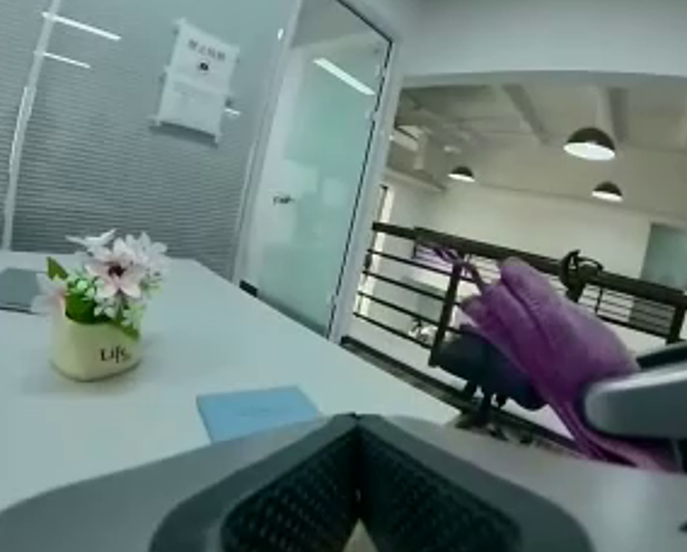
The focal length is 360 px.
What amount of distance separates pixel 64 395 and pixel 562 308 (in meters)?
0.514

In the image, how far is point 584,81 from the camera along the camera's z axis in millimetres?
1971

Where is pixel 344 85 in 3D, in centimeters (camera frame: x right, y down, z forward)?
(0.5, -150.2, 264.3)

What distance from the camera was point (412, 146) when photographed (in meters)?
4.397

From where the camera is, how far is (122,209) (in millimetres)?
1497

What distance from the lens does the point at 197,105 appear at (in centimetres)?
160.1

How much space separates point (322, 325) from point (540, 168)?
3104mm

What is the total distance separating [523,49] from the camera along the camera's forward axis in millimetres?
2112

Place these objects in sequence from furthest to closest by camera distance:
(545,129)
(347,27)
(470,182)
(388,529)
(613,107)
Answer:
(470,182), (545,129), (613,107), (347,27), (388,529)

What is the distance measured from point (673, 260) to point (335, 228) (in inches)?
141.29

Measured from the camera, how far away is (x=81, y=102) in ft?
4.003

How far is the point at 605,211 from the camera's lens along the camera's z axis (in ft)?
11.217

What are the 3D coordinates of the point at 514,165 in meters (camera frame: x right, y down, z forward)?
(2.074, -1.304, 4.025)

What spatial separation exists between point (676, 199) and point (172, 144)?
14.797 feet

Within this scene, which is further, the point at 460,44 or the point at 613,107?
the point at 613,107

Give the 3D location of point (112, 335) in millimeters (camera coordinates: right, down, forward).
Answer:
(-310, 86, 449)

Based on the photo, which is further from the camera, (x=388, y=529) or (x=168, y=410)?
(x=168, y=410)

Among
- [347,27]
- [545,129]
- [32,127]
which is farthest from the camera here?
[545,129]

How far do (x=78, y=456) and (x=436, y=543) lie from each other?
38.1 centimetres

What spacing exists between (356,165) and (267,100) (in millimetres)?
1021

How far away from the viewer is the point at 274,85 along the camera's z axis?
188.5cm

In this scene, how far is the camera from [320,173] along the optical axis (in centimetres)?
274.0
